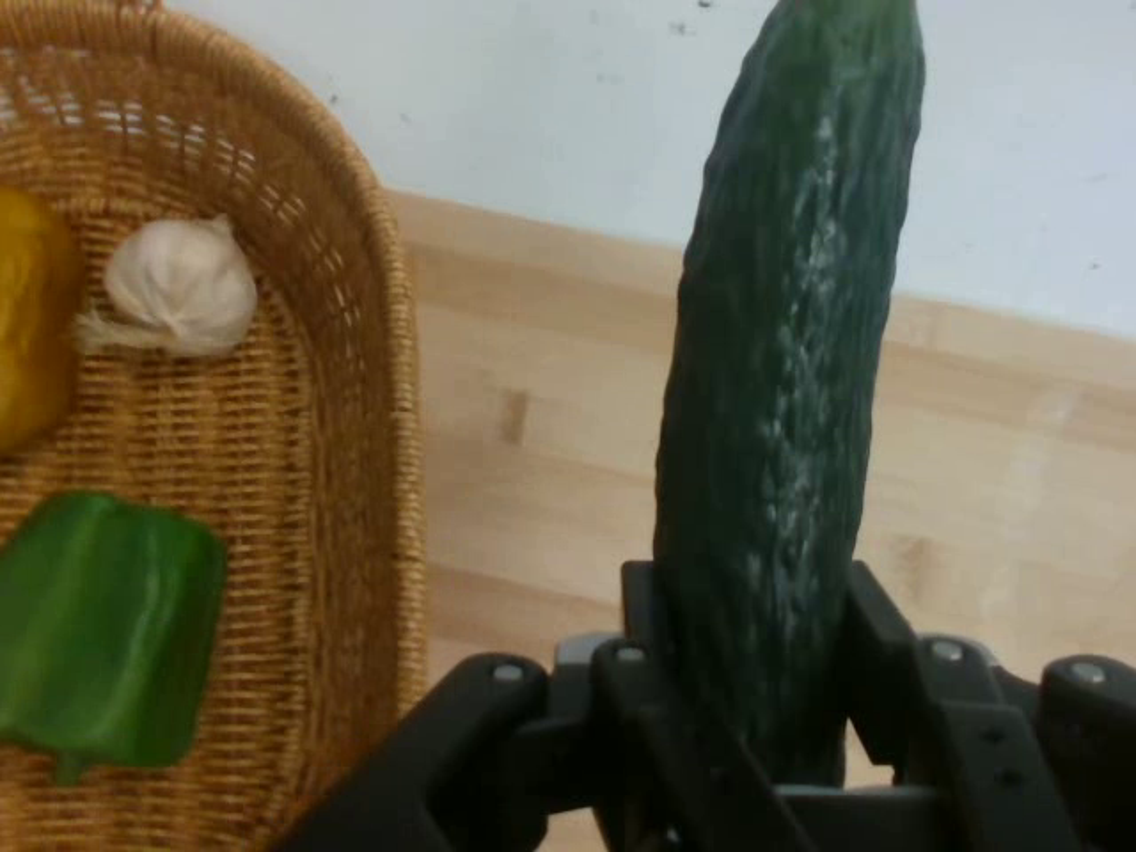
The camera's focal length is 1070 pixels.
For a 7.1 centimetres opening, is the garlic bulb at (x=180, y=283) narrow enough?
yes

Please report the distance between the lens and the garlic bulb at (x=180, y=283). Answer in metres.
0.363 metres

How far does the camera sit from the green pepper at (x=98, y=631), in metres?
0.323 metres

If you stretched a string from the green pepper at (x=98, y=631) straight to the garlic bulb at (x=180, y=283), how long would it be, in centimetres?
11.7 centimetres

